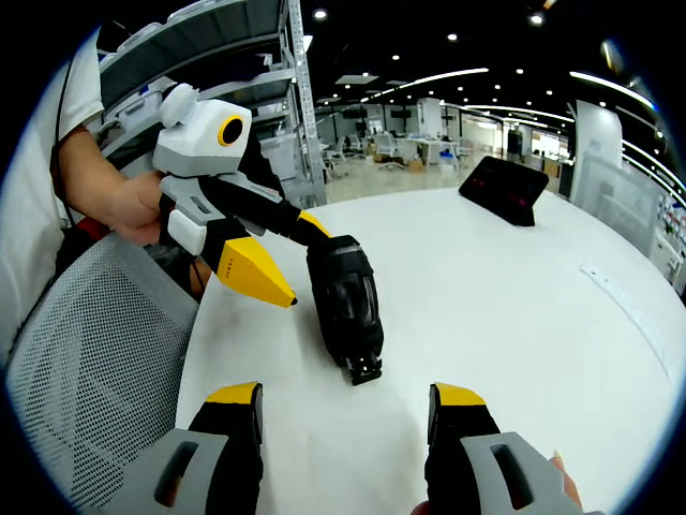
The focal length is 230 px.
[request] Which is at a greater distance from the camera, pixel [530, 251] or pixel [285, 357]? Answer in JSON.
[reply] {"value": "pixel [530, 251]"}
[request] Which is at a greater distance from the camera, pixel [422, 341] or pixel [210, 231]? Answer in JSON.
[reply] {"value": "pixel [422, 341]"}
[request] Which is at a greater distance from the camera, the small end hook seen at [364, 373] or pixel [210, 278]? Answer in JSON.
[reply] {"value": "pixel [210, 278]"}
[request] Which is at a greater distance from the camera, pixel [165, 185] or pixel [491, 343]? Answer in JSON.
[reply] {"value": "pixel [491, 343]"}
